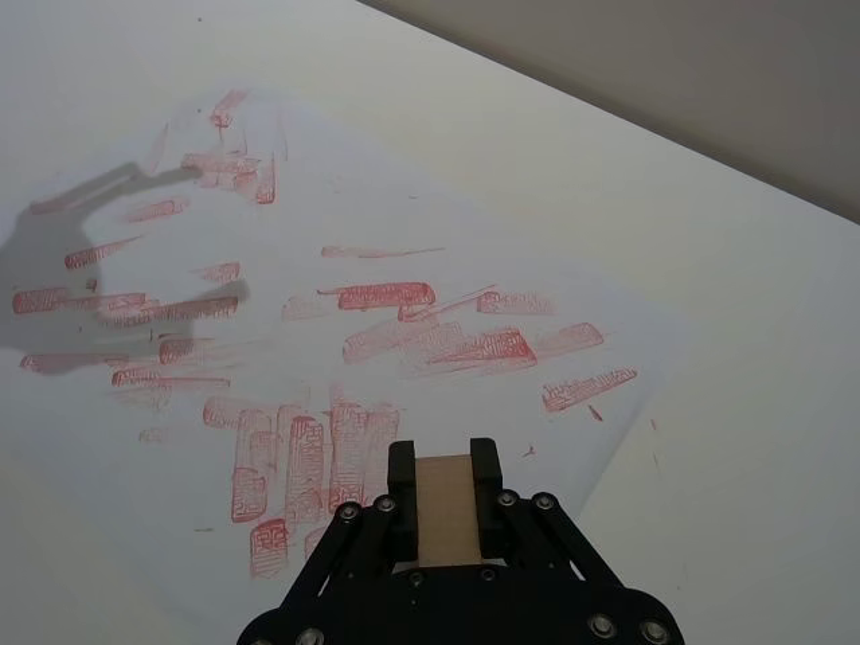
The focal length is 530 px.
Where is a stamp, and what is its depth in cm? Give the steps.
Pixel: (445, 508)
Edge pixels: (416, 512), (475, 508)
Size in the image = √((475 − 416)² + (512 − 508)²) = 59 px
True size ≈ 1.7 cm
Depth = focal length × true size / size in the image = 530 × 1.7 / 59 = 15.3 cm
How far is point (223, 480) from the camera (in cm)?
19.5
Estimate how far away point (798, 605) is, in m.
0.163
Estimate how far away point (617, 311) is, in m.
0.216
